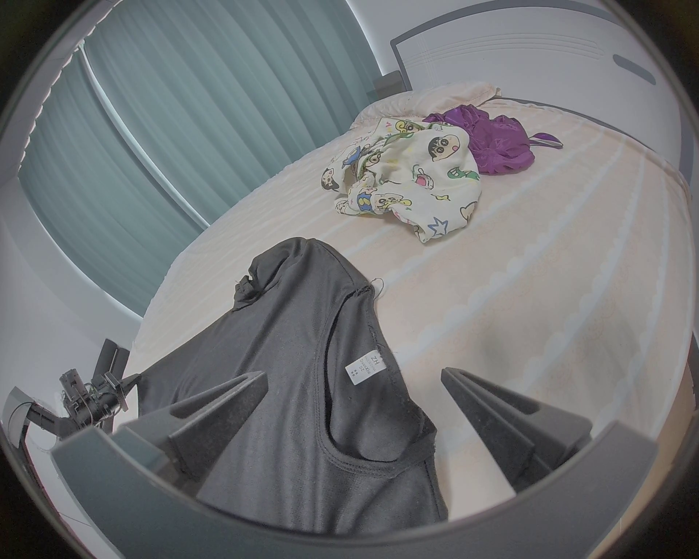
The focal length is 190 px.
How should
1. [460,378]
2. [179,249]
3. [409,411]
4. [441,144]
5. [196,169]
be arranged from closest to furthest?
[460,378] → [409,411] → [441,144] → [196,169] → [179,249]

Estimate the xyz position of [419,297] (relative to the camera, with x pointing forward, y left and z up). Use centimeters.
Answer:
(17.6, -6.9, -1.7)

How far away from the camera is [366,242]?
0.256m

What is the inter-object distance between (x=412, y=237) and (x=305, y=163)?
822 millimetres

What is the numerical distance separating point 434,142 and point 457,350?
0.880 ft

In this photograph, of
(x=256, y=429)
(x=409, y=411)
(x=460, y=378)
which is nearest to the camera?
(x=460, y=378)

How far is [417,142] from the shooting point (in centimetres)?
22.8

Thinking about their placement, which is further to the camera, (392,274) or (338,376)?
(392,274)

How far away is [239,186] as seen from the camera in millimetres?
1211

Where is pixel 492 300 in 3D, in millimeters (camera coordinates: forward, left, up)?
(142, -127, -18)

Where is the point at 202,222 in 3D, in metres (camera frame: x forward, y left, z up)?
(1.249, 1.188, 0.466)

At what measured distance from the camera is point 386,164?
27.1 cm

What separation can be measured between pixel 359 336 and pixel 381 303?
4.1 centimetres

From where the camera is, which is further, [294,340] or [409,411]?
[294,340]

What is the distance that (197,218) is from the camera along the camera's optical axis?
1218 mm

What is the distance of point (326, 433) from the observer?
12.8 centimetres

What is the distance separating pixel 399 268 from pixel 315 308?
10.5cm

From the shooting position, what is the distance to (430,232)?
0.612 feet

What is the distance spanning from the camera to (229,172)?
44.06 inches

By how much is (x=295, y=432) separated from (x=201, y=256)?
2.625ft

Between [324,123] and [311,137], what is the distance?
0.146m

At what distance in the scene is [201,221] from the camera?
4.079 ft

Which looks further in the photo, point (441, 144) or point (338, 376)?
point (441, 144)
